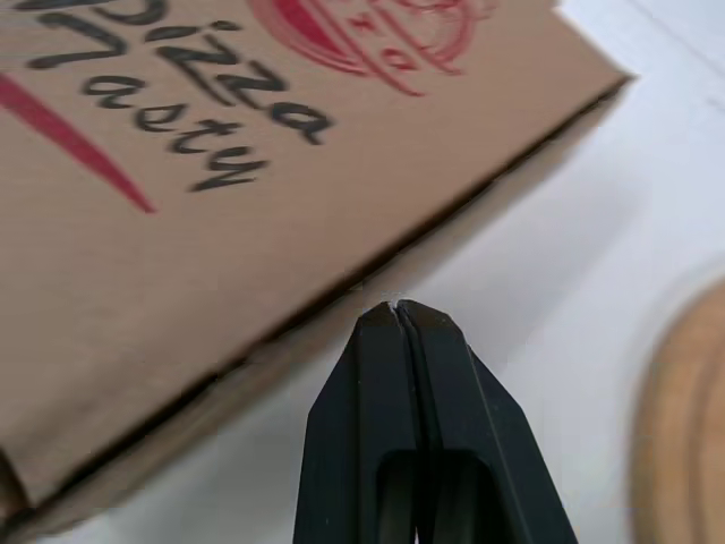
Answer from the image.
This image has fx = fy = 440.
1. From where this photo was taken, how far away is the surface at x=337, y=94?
That's 10.8 centimeters.
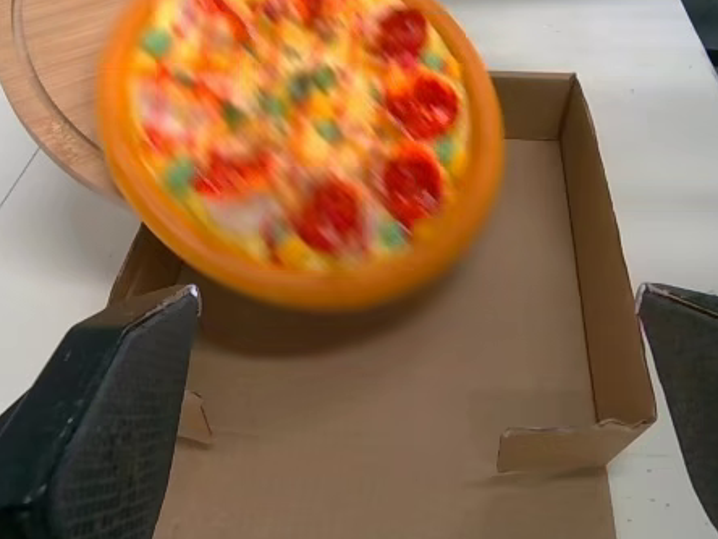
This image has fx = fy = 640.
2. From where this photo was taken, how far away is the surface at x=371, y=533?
That's 21.3 centimeters.
